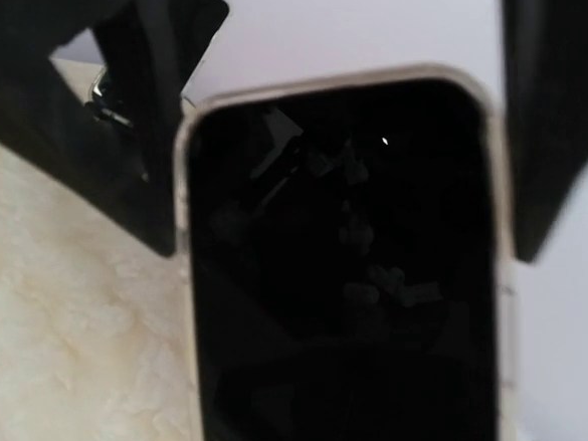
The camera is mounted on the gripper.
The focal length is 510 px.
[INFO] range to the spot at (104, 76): 42.2 cm
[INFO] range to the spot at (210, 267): 12.4 cm
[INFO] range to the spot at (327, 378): 11.0 cm
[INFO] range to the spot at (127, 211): 11.1 cm
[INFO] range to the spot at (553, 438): 47.0 cm
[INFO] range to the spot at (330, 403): 10.9 cm
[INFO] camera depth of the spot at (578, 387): 45.6 cm
